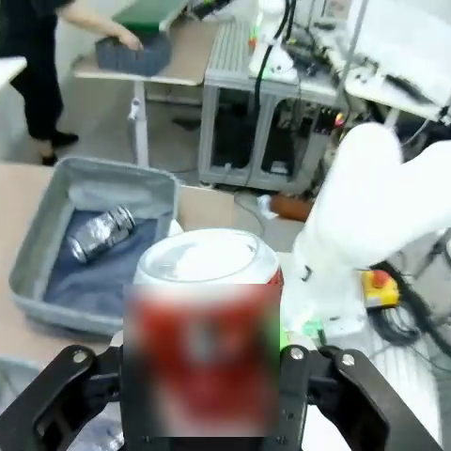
### Would a hand coming straight in from the left edge of the frame pass the patterned can @ (101, 234)'s horizontal position before reaching the red can @ (207, 329)'s?
Yes.

### Which direction would be a mistaken instruction for sliding from the patterned can @ (101, 234) over to the red can @ (207, 329) in this image, right or left?
Left.

### A graduated filter darkens the photo progressively toward its bottom edge. Which of the patterned can @ (101, 234) or the red can @ (207, 329) gets darkened more?
The red can.

### In image coordinates where y increases downward, which object has the smaller y value: the patterned can @ (101, 234) or the red can @ (207, 329)?
The patterned can.

